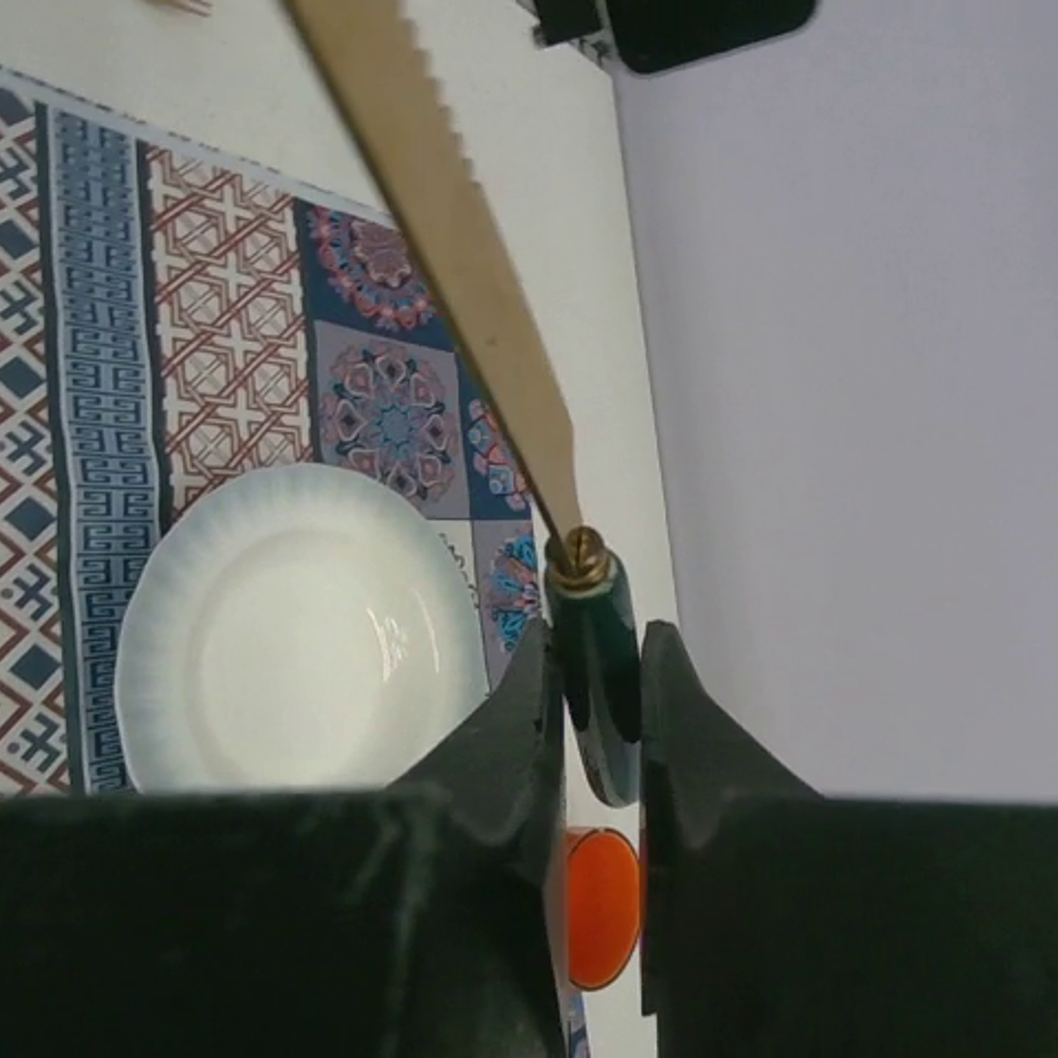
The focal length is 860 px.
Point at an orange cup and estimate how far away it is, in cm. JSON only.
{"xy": [600, 891], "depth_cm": 53.6}
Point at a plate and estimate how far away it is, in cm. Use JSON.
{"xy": [300, 640], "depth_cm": 44.4}
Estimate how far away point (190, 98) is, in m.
0.449
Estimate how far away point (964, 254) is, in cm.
67.2
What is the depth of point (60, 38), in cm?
39.8
